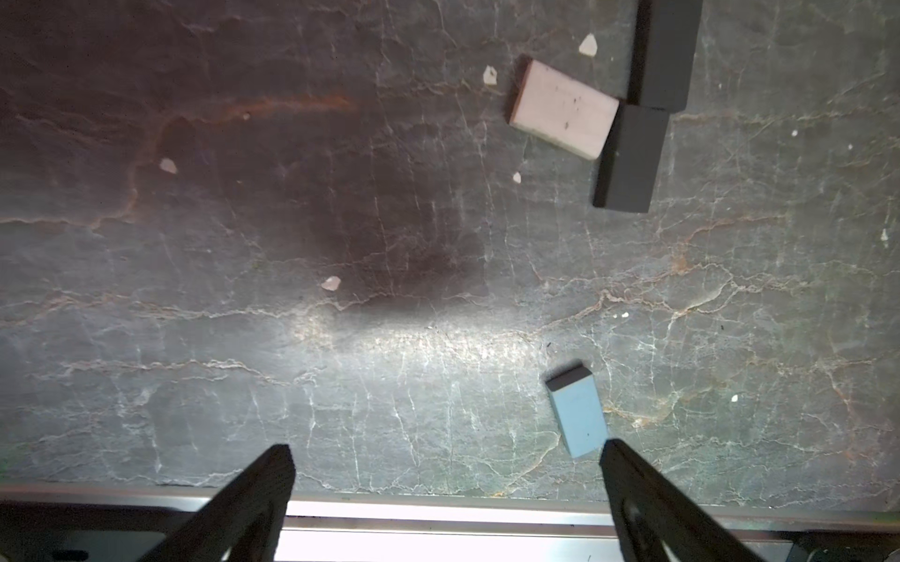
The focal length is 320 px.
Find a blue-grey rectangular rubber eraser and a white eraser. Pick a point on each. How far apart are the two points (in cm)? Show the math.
Blue-grey rectangular rubber eraser: at (573, 389), depth ~ 17.3 cm
White eraser: at (560, 110), depth ~ 14.0 cm
Offset in the image plane ~ 12.8 cm
Depth offset = 17.3 - 14.0 = 3.3 cm
Distance = sqrt(offset in the image plane**2 + depth offset**2) = sqrt(12.8**2 + 3.3**2) = 13.2 cm
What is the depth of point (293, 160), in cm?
13.9
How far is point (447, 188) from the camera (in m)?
0.150
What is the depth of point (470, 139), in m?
0.147
